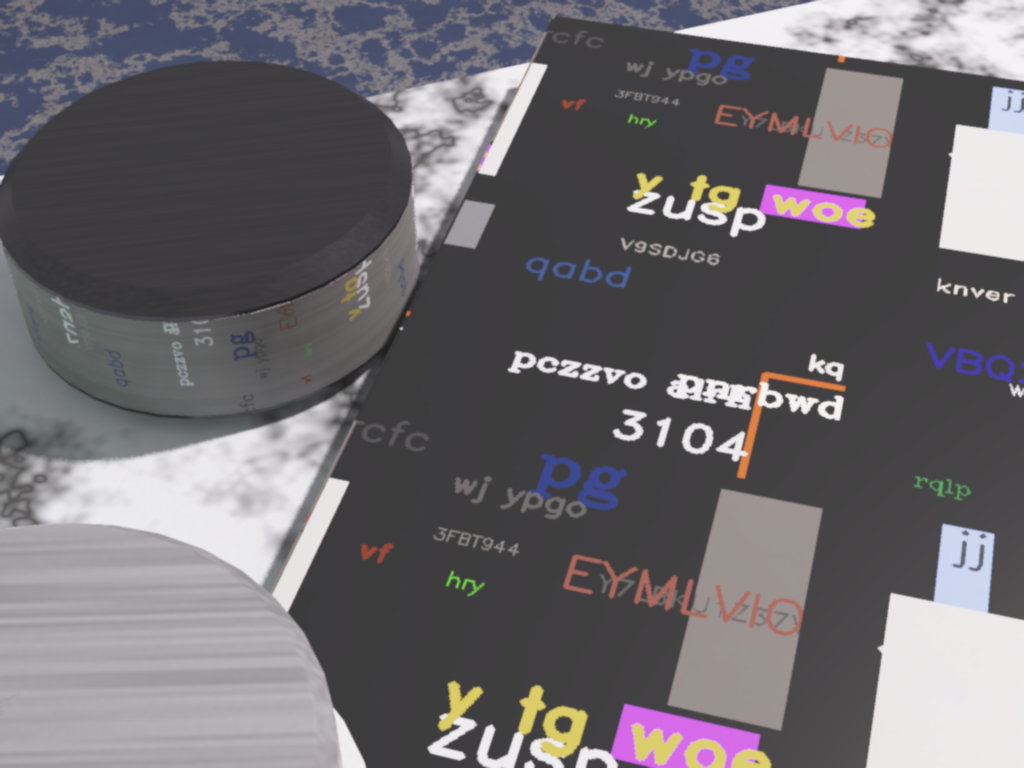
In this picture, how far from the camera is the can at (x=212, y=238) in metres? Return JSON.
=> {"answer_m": 0.308}
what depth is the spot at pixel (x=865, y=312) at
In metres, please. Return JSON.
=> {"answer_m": 0.313}
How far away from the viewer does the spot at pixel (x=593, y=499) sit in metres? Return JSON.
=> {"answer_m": 0.279}
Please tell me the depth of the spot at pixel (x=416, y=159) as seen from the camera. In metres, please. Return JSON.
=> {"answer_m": 0.384}
